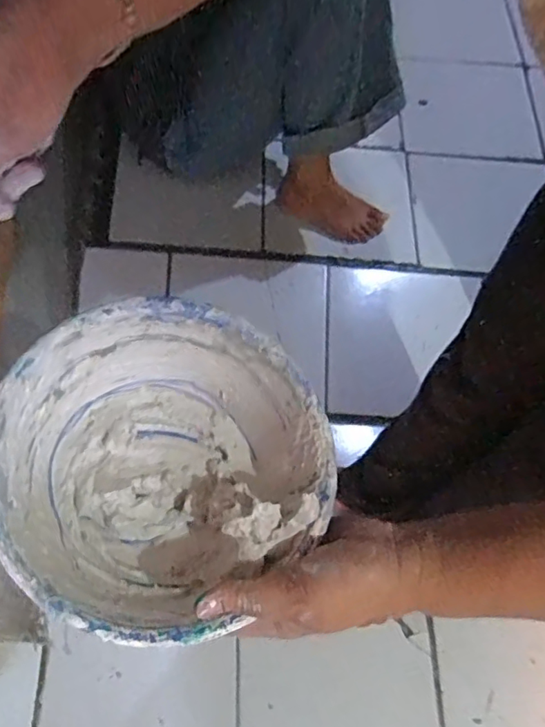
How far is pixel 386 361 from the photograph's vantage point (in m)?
1.133

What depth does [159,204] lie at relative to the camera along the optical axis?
119.8 centimetres

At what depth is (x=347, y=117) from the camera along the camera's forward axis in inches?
41.23

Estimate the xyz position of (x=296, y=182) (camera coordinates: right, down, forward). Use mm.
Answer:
(16, -317, 1177)

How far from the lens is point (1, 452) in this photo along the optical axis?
0.296 m

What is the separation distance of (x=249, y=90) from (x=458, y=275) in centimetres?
52.8

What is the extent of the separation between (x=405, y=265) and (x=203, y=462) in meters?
0.926

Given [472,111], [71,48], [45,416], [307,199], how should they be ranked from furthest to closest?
1. [472,111]
2. [307,199]
3. [45,416]
4. [71,48]

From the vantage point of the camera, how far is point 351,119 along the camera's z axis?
41.18 inches

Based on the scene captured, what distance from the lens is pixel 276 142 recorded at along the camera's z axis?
1.240m

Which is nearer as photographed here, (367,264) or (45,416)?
(45,416)

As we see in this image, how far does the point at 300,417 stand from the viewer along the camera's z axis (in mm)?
339

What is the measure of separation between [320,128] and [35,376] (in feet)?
2.793

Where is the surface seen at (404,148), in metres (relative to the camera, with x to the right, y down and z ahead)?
(0.248, -0.436, 1.431)

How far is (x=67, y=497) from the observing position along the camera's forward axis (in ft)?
1.113

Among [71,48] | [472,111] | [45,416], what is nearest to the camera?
[71,48]

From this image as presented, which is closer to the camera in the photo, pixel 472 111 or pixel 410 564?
pixel 410 564

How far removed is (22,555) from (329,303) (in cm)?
94.0

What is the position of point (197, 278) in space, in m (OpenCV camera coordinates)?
(-0.163, -0.146, 1.102)

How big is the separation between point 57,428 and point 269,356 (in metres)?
0.147

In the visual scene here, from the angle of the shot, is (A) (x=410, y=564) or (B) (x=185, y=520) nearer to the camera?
(A) (x=410, y=564)

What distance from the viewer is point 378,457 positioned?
35.15 inches

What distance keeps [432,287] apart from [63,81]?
0.996 m
